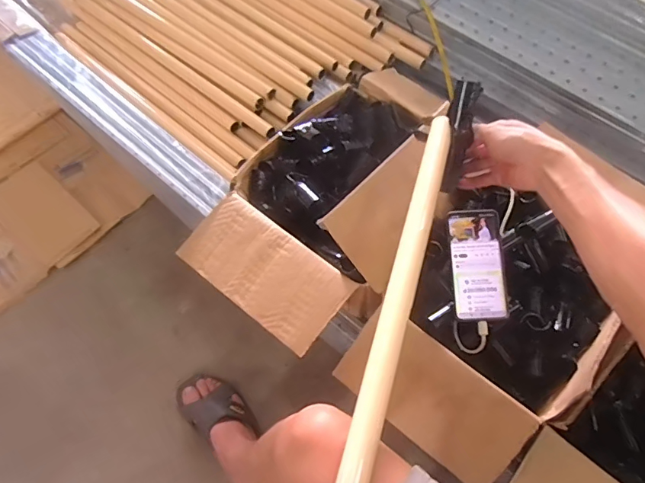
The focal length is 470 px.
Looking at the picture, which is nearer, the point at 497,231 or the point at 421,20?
the point at 497,231

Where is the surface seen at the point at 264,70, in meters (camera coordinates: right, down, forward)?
(-0.116, -0.357, 1.032)

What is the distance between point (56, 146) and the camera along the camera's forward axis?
3.875ft

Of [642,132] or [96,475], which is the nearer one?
[96,475]

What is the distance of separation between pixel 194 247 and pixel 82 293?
362 mm

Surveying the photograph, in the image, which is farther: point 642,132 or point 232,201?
point 642,132

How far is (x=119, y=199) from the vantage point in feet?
3.640

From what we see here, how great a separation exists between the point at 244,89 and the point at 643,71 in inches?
31.54

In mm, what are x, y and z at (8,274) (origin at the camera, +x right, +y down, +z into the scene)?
(-649, 73, 1041)

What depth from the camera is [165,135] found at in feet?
3.292

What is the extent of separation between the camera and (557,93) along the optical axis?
91.8 cm

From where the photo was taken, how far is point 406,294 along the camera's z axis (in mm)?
453

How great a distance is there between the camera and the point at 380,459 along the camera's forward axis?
39.1 cm

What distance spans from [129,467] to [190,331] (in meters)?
0.259

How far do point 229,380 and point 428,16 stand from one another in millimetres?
846

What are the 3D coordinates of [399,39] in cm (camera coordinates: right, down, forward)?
(17.7, -44.6, 106.9)

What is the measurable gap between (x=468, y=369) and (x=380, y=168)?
0.306 metres

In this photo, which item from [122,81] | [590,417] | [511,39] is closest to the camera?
[590,417]

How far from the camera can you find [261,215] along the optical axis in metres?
0.743

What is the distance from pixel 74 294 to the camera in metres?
0.967

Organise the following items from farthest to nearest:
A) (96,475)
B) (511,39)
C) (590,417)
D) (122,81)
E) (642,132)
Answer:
(122,81), (511,39), (642,132), (96,475), (590,417)

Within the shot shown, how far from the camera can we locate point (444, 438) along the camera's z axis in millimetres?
615

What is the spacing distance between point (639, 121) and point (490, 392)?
0.635 m
